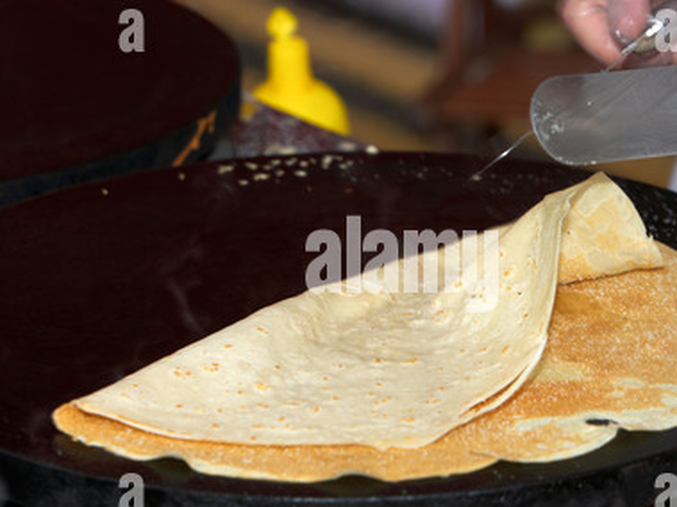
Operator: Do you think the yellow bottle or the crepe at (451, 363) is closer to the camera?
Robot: The crepe
